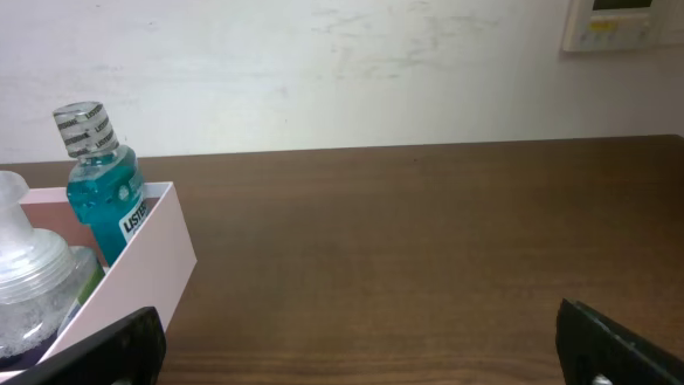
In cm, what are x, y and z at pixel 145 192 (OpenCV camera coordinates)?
(-16.7, 0.0, 32.3)

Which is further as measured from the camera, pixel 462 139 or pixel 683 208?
pixel 462 139

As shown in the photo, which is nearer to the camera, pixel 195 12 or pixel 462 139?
pixel 195 12

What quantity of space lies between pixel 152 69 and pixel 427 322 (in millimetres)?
519

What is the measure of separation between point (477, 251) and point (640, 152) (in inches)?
15.12

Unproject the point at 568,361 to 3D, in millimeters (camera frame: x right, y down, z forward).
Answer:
(49, 36, 81)

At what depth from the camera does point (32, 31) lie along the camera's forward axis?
532 mm

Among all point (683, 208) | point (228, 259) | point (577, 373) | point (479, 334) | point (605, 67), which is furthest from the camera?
point (605, 67)

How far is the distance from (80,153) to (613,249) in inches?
18.83

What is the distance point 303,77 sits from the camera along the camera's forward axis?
567 mm

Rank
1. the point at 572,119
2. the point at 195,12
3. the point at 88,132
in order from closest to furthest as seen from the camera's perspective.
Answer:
the point at 88,132 → the point at 195,12 → the point at 572,119

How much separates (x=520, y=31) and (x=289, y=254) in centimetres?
44.8

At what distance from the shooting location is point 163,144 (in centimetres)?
62.2

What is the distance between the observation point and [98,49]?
544mm

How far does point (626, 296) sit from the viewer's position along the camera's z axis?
0.32 meters

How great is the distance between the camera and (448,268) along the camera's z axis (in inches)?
14.33

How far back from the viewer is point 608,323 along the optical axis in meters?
0.07

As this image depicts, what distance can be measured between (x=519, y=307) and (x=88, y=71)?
2.110 feet

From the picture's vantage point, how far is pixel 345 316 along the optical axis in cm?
31.9

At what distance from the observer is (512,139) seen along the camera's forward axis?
62.0 cm

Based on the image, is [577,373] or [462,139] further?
[462,139]

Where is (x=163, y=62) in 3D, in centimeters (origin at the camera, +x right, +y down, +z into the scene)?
(-26.3, -19.1, 55.4)

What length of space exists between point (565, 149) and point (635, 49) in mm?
166
